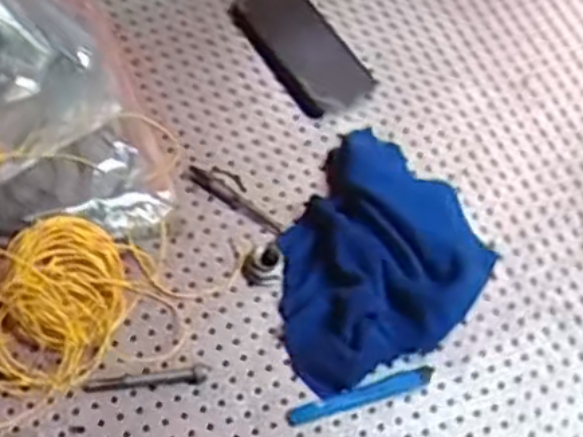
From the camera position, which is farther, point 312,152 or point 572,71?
point 572,71

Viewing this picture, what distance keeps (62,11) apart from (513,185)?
483 mm

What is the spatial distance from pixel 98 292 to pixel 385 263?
24.7cm

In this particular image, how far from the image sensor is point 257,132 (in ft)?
2.891

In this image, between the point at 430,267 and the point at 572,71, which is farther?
the point at 572,71

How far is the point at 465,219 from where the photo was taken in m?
0.856

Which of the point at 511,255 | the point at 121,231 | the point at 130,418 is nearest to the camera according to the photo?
the point at 130,418

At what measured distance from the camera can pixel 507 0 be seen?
107.1 centimetres

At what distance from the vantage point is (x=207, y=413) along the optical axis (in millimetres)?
708

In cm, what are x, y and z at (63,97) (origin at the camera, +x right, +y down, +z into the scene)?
(-21.2, -11.3, 80.7)

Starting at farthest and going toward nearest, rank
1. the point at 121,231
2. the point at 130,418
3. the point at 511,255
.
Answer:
1. the point at 511,255
2. the point at 121,231
3. the point at 130,418

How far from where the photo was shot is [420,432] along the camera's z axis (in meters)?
0.737

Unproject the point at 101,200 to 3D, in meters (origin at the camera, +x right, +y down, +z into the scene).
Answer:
(-0.171, -0.017, 0.779)

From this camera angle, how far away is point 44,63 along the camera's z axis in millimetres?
838

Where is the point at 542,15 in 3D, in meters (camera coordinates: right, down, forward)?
(0.284, -0.230, 1.074)

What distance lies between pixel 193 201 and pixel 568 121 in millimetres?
439

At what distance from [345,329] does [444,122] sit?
298 mm

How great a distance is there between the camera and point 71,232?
0.729m

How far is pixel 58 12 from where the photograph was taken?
34.14 inches

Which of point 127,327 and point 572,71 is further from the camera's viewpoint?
point 572,71

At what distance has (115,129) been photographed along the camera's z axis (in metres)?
0.819

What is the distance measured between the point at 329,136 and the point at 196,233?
0.603ft

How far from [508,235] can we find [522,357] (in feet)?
0.438
